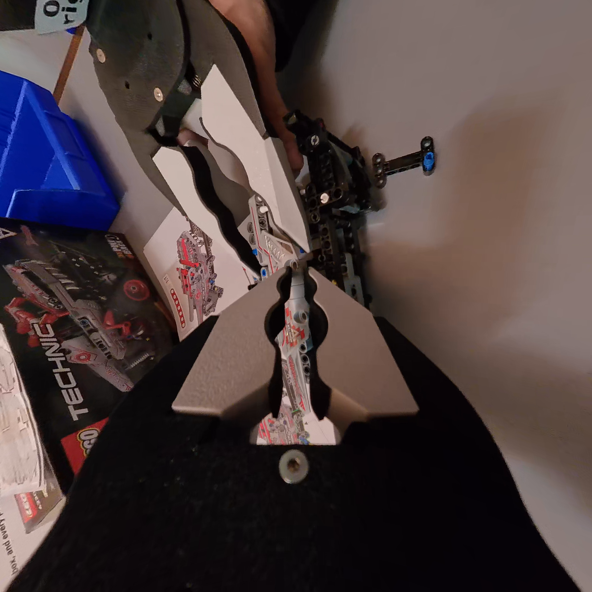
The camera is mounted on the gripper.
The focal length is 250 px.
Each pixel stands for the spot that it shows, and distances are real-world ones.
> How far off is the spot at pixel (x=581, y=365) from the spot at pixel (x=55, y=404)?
approx 350 mm
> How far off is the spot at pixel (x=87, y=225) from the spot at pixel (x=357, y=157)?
approx 357 mm
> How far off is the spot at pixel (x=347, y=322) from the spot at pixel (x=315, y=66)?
approx 229 mm
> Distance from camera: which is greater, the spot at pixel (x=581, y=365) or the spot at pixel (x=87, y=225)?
The spot at pixel (x=87, y=225) lies farther out.
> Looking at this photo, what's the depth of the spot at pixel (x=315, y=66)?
Approximately 206 mm.
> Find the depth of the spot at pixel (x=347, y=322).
It's 94 mm away.
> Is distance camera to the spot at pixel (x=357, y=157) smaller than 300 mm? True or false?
True.
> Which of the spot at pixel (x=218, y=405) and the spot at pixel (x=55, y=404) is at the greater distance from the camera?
The spot at pixel (x=55, y=404) sits farther back.
